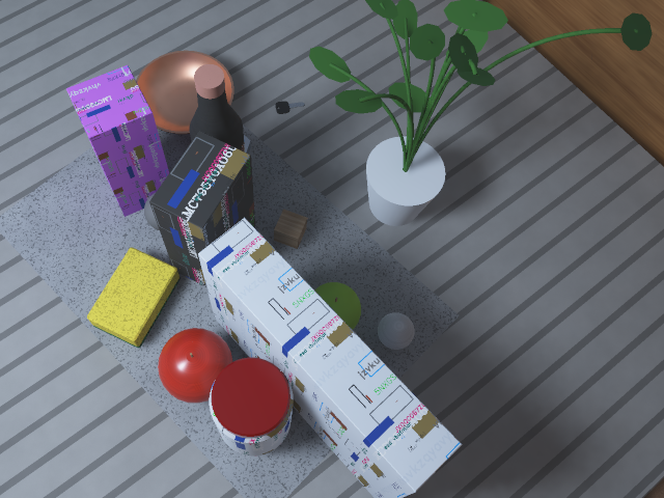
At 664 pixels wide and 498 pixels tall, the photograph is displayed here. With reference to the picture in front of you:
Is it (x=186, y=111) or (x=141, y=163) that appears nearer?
(x=141, y=163)

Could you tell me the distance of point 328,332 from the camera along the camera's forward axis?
2.057 feet

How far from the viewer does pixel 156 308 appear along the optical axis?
802 mm

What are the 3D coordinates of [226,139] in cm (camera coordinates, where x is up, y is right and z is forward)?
(12.0, -11.5, 75.7)

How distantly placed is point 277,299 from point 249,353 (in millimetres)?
179

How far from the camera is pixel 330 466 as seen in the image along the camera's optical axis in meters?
0.774

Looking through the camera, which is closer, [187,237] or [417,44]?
[417,44]

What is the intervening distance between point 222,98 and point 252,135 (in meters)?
0.225

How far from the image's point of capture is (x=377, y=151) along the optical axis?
2.757 feet

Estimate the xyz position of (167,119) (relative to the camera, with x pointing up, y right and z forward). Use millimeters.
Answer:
(174, -222, 930)

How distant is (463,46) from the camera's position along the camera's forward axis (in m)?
0.575

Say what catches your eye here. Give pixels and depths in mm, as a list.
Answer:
- box (324, 366): 614 mm
- jar (251, 406): 667 mm
- bowl (176, 88): 952 mm
- sponge (134, 297): 797 mm

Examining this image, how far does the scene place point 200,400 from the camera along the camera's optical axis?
75.0 centimetres

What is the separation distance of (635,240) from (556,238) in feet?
0.335

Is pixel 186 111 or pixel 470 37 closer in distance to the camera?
pixel 470 37

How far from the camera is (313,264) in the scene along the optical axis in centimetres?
86.8

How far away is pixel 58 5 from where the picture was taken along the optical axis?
1.000 m

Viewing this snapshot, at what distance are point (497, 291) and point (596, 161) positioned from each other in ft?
0.799
